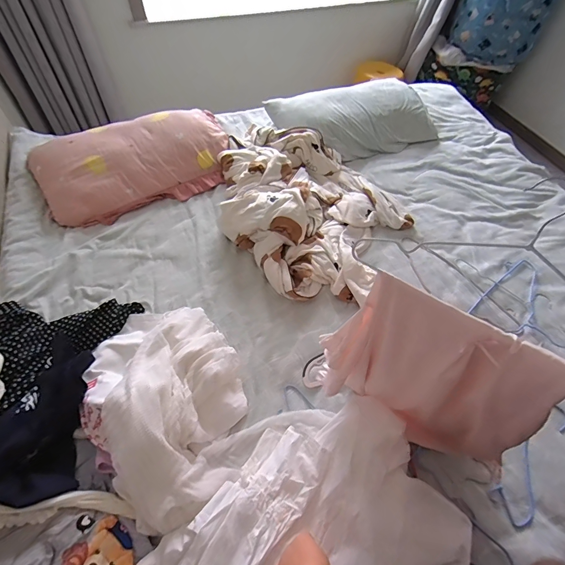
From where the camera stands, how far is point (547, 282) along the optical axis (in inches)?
41.94

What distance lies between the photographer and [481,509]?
705 millimetres

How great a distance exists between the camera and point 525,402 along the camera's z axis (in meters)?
0.456

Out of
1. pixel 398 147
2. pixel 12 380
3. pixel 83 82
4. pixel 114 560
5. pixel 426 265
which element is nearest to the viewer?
pixel 114 560

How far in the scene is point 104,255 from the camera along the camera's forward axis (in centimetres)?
107.7

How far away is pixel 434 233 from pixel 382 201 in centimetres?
20.7

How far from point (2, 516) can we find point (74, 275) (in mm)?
601

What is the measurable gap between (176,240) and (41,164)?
56.4cm

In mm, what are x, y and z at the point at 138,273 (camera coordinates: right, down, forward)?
(-436, -27, 1045)

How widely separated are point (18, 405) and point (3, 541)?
0.231 metres

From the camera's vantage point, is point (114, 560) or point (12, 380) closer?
point (114, 560)

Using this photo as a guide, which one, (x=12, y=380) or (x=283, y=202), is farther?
(x=283, y=202)

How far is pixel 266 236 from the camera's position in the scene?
1.043 metres

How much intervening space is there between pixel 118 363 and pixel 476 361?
75.4 centimetres

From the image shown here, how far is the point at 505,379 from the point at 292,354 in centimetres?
50.8

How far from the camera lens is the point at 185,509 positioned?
0.666 meters

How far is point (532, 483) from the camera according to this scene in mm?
730

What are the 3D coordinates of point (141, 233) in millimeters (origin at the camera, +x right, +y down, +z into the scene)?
(-466, -163, 1142)

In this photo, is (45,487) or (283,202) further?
(283,202)

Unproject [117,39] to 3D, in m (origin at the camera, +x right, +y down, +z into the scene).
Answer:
(-0.892, -1.317, 1.875)

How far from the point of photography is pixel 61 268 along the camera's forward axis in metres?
1.012

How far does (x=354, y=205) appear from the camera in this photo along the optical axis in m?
1.153

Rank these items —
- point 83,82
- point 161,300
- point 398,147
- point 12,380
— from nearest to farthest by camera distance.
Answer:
point 12,380 < point 161,300 < point 398,147 < point 83,82
